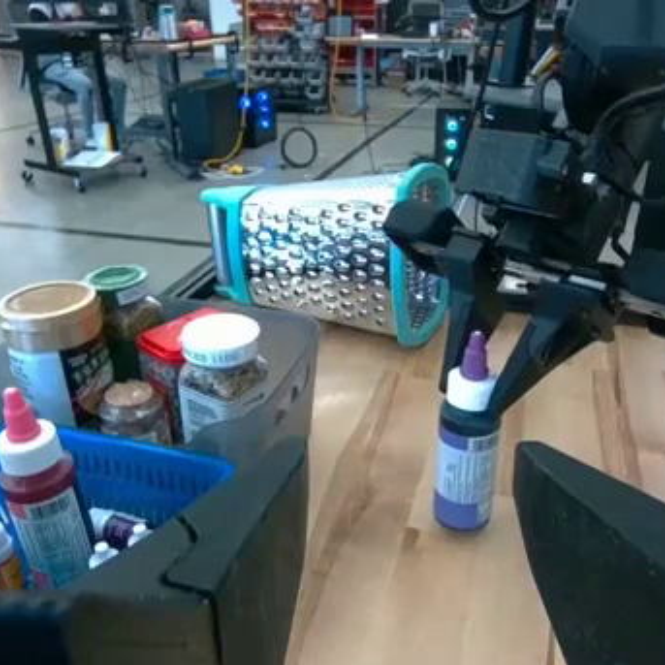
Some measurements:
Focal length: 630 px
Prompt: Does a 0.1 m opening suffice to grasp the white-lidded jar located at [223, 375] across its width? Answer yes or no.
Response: yes

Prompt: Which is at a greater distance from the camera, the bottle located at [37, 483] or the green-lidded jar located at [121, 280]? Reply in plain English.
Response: From the camera's viewpoint, the farther of the bottle located at [37, 483] and the green-lidded jar located at [121, 280] is the green-lidded jar.

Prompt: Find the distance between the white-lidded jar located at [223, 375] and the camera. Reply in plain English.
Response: From the viewpoint of this photo, the white-lidded jar located at [223, 375] is 0.355 m away.

